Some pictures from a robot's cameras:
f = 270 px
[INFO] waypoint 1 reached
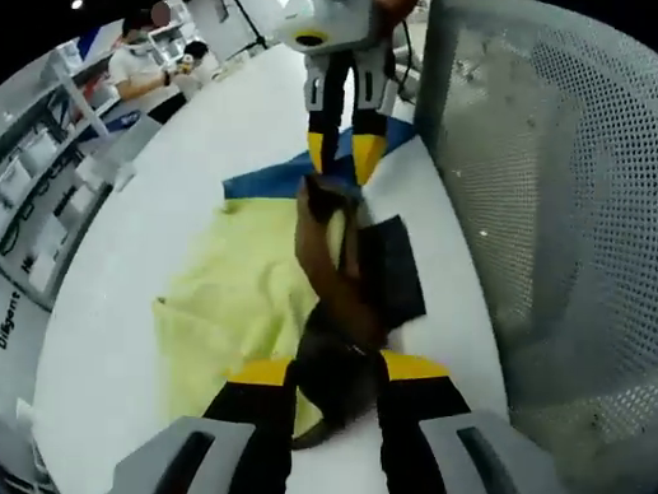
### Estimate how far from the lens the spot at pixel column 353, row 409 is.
15.0 cm.

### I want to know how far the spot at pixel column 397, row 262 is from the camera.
20.0 cm.

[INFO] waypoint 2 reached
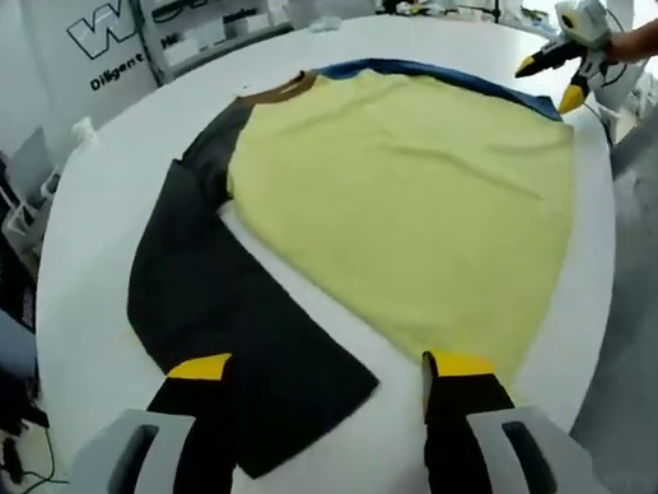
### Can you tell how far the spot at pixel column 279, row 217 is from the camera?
20.5 cm.

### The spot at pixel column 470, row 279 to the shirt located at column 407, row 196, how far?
8.1 cm.

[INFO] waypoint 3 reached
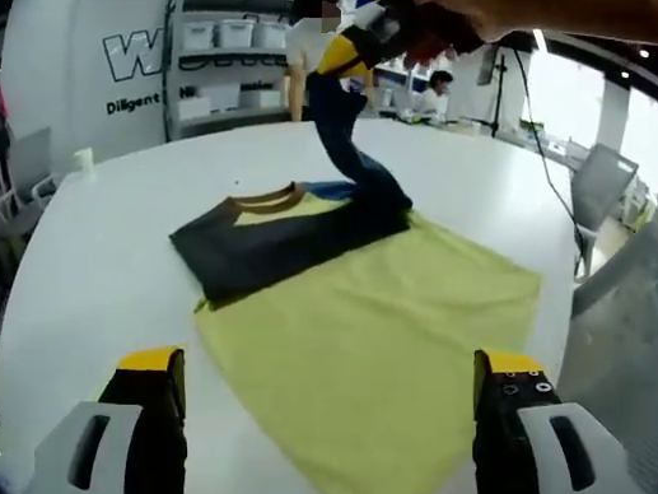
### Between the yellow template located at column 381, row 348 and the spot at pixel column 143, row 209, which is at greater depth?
The spot at pixel column 143, row 209.

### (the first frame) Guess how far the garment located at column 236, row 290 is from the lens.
20.6 cm.

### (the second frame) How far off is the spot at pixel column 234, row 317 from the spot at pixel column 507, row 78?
57.5 cm.

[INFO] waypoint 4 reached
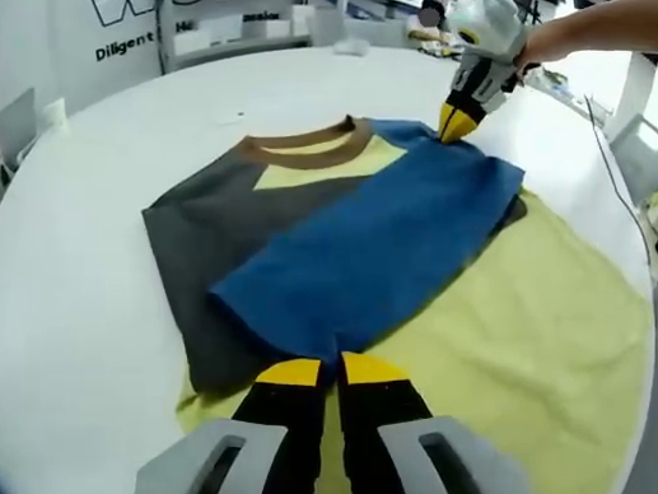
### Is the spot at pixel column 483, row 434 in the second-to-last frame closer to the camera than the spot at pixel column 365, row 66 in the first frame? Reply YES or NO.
YES.

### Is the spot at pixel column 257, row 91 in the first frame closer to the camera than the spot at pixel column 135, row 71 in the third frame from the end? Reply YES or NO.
YES.

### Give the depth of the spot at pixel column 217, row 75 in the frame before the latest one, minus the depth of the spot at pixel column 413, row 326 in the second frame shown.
196.9 cm.

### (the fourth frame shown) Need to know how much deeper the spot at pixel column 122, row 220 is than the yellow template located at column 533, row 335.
5.0 cm.

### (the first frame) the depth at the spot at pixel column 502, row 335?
13.8 cm.

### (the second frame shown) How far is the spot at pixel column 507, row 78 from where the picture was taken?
35.7 cm.

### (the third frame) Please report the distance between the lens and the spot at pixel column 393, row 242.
35.6 cm.

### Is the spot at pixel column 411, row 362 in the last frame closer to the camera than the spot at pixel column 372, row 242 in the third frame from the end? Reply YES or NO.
YES.

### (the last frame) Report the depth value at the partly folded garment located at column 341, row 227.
17.6 cm.

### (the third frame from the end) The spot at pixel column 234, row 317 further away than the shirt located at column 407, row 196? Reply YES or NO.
NO.

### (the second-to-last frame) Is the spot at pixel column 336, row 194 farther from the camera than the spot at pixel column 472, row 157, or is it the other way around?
The spot at pixel column 472, row 157.

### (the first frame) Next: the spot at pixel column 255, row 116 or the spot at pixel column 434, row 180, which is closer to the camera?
The spot at pixel column 434, row 180.

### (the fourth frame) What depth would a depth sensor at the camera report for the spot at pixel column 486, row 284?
16.1 cm.

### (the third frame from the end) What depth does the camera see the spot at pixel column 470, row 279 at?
15.2 cm.

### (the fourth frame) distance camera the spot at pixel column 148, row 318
13.2 cm.

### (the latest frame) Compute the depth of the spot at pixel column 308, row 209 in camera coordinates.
19.0 cm.

